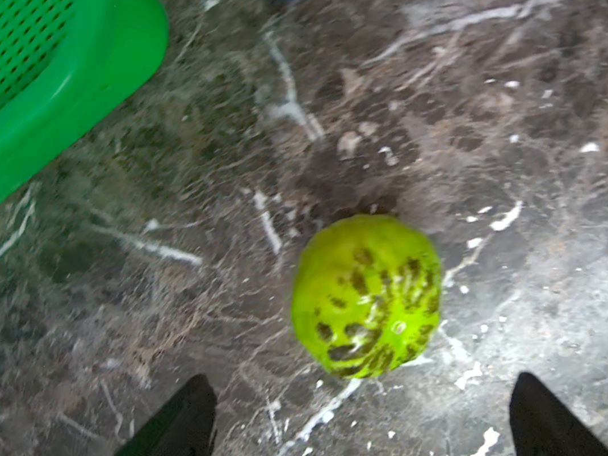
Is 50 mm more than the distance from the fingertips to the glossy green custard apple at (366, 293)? nope
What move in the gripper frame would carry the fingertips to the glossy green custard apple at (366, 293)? right: 3 mm, down: 24 mm and forward: 60 mm
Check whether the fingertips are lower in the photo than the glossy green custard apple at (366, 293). yep
